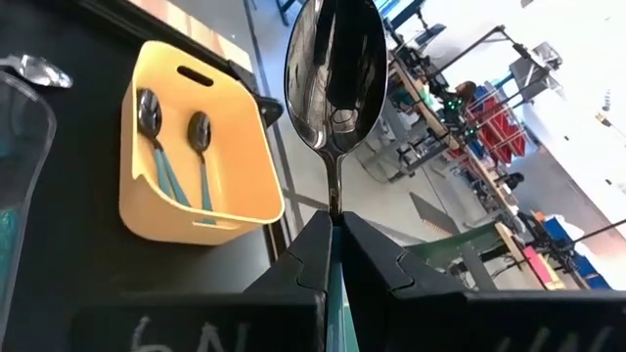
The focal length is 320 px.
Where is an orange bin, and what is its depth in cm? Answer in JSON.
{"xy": [246, 196], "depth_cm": 36.3}
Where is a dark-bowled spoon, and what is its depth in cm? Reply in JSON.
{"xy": [199, 128], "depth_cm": 39.4}
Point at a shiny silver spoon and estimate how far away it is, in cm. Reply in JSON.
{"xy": [42, 73], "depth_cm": 30.0}
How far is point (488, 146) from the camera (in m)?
5.050
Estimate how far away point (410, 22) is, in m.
4.297
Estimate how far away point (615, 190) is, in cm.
411.1
